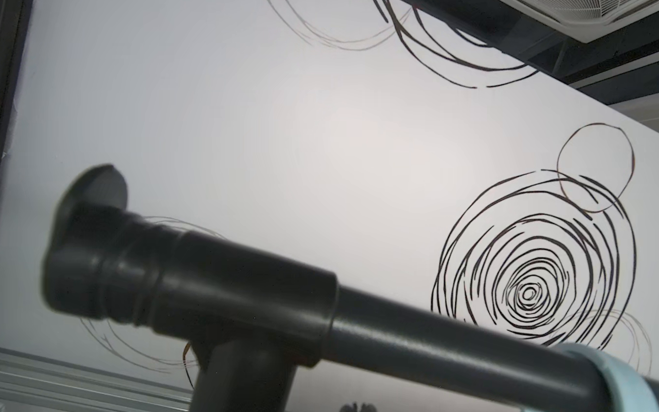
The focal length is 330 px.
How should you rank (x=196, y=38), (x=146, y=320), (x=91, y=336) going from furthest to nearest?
1. (x=91, y=336)
2. (x=196, y=38)
3. (x=146, y=320)

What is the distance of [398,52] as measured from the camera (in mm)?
402

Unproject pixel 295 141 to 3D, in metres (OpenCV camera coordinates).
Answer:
(-0.038, -0.070, 0.406)

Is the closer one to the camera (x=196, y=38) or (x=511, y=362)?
(x=511, y=362)

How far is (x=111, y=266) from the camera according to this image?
0.228 feet

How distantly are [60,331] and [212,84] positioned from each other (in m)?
0.34

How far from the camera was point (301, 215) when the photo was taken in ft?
1.37

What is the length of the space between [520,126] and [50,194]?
0.57m

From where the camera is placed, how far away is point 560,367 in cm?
8.8

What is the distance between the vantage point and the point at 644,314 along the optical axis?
45.7 cm

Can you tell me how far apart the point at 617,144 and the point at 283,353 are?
55.7cm

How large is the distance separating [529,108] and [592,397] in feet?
1.37

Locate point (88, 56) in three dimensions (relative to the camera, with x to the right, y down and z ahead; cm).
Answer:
(-25.5, -14.8, 38.8)

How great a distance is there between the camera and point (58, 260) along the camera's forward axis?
0.223ft

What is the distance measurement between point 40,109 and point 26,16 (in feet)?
0.28

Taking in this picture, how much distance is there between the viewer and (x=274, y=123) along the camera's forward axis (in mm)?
403

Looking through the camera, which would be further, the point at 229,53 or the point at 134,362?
the point at 134,362

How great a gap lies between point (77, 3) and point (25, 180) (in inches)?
7.39

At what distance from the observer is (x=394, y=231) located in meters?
0.42

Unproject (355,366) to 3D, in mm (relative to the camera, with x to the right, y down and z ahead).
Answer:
(7, 39, 81)

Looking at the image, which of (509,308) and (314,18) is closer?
(314,18)

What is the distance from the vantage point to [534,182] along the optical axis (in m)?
0.43

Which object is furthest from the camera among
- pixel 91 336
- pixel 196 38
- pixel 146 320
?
pixel 91 336
